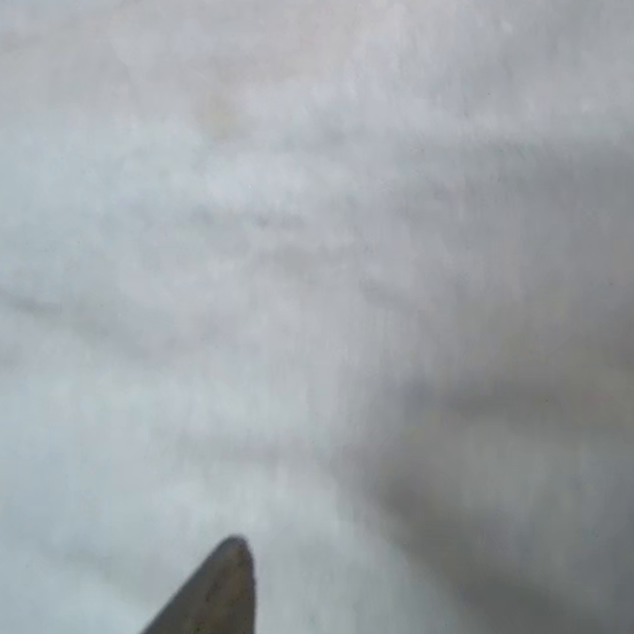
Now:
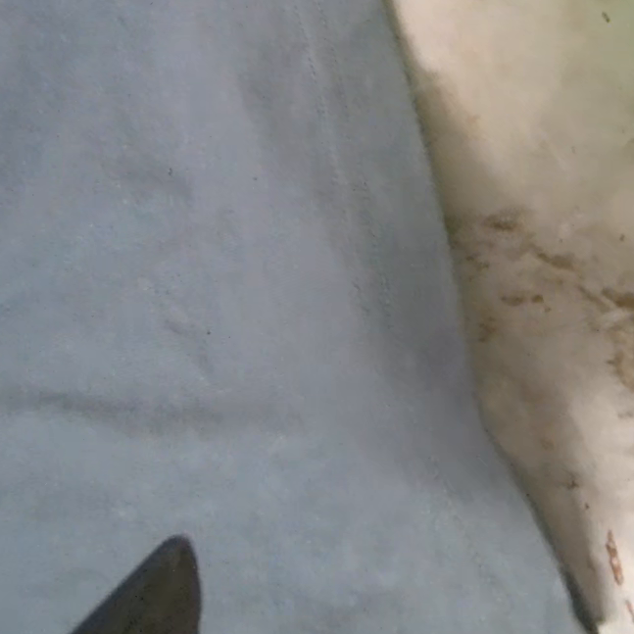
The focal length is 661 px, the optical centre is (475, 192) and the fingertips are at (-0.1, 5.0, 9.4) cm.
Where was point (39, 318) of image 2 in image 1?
[586, 224]
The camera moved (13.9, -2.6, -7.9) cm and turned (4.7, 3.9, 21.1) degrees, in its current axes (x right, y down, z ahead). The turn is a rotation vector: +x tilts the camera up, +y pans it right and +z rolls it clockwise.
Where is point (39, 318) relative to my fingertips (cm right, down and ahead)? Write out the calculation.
Match in image 1: (586, 224)
Lens distortion: small
Without the rotation = (586, 224) rotated by (-4.7, -3.9, -21.1) degrees = (555, 243)
Parallax in x = 555 − 39 = 516 px
Pixels from centre = 555 − 475 = 80 px
Depth = (focal length × move right − pixels from centre × move ahead) / parallax = (661 × 13.9 − 80 × (-7.9)) / 516 = (9187.9 − (-632)) / 516 = 9819.9 / 516 = 19.0 cm
Right of the camera ≈ -12.5 cm
Down from the camera ≈ 3.4 cm
From the fingertips = (right, down, depth) − fingertips = (-12.5, 3.4, 19.0) − (-0.1, 5.0, 9.4) = (-12.4, -1.6, 9.6) cm
Between the fingers? no
